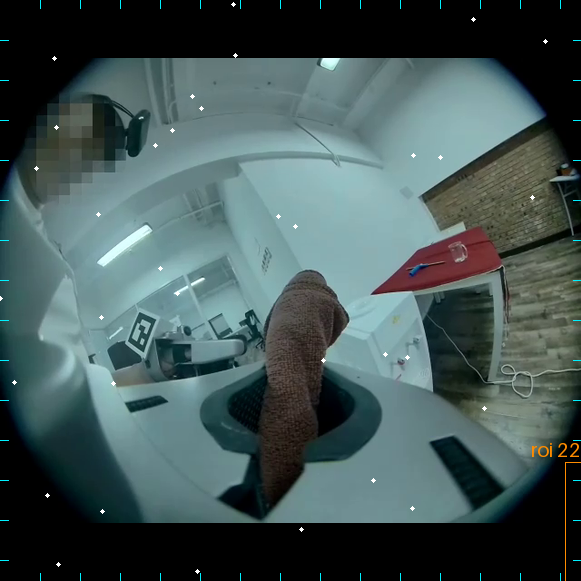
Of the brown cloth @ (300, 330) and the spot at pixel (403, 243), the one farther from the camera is the spot at pixel (403, 243).
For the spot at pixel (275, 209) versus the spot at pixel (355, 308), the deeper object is the spot at pixel (275, 209).
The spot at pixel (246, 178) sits 82 centimetres from the camera.
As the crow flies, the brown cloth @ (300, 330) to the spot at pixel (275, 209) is 92 centimetres.
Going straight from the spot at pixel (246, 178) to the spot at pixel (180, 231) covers 245 centimetres.
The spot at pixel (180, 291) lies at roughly 223 centimetres from the camera.
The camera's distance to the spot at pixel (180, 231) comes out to 222 centimetres.
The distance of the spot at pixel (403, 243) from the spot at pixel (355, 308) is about 126 centimetres.
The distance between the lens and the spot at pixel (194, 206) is 206 centimetres.
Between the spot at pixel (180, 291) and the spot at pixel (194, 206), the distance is 168 centimetres.
